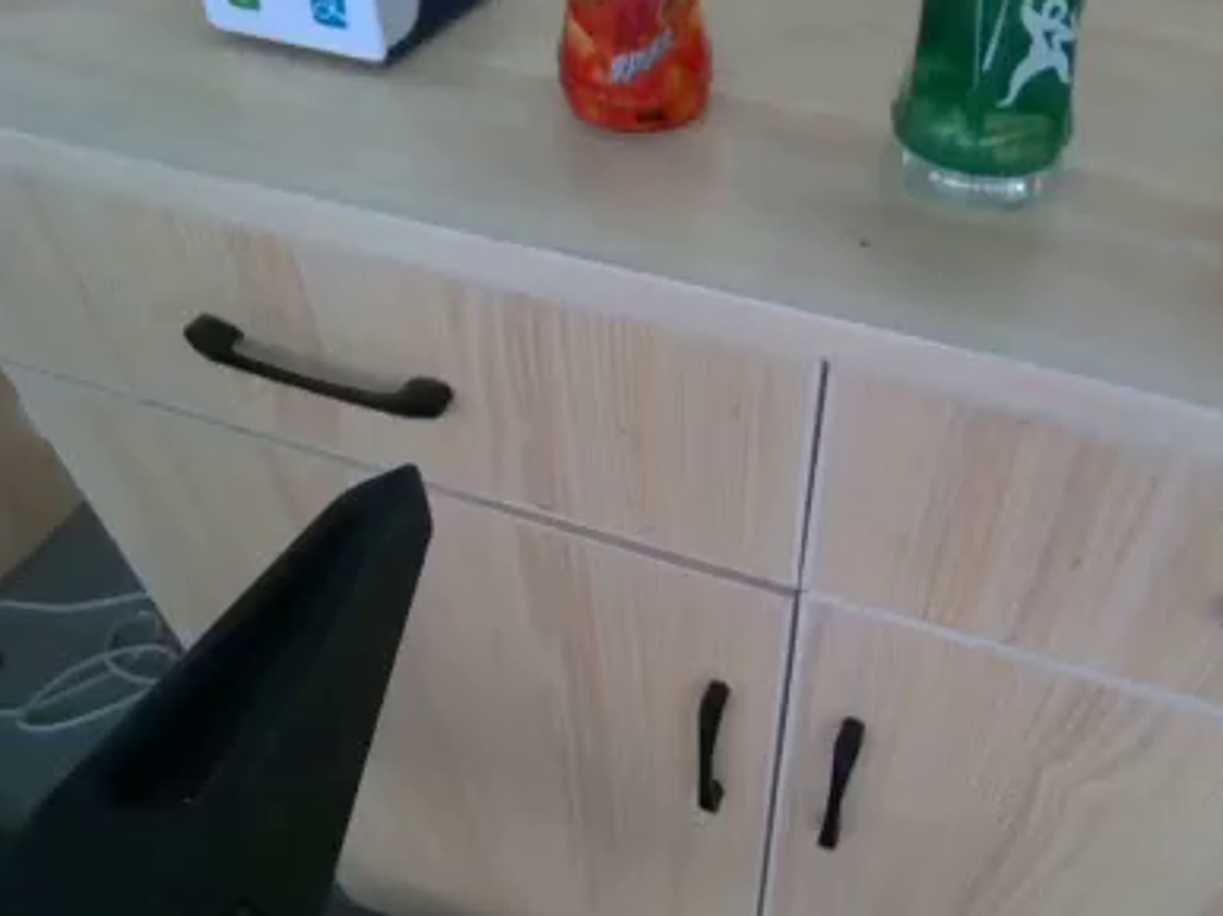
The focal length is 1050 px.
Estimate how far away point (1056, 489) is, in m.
0.38
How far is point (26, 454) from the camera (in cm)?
149.3
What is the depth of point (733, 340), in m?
0.37
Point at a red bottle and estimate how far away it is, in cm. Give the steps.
Pixel: (632, 45)
Edge pixels: (559, 50), (711, 50)
Size in the image = 711 − 559 = 152 px
Real size ≈ 6.2 cm
Depth = focal length × real size ÷ size in the image = 1050 × 6.2 ÷ 152 = 42.8 cm
